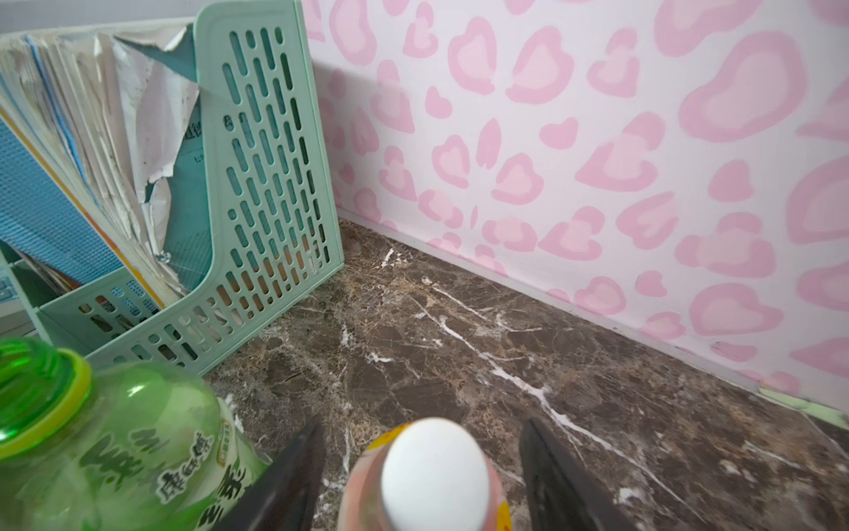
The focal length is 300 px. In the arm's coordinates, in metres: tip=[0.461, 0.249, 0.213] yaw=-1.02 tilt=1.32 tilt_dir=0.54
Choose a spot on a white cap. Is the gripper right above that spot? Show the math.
White cap: pixel (434, 473)
Spot straight below the gripper: (423, 436)
Gap right in the image ≈ 0.003 m
Gap up in the image ≈ -0.012 m
Image right, in the arm's axes = (cos(yaw), sin(yaw)) = (cos(-1.02), sin(-1.02)) = (0.523, -0.852)
Image up, in the arm's axes = (-sin(yaw), cos(yaw)) = (0.852, 0.523)
Move = gap right × image right + gap up × image up = 0.003 × (0.523, -0.852) + (-0.012) × (0.852, 0.523) = (-0.009, -0.009) m
New position = tip + move = (0.461, 0.249) + (-0.009, -0.009) = (0.452, 0.240) m
Distance to move = √((-0.009)² + (-0.009)²) = 0.013 m
Lined up (within 0.02 m)? 0.013 < 0.02, so yes
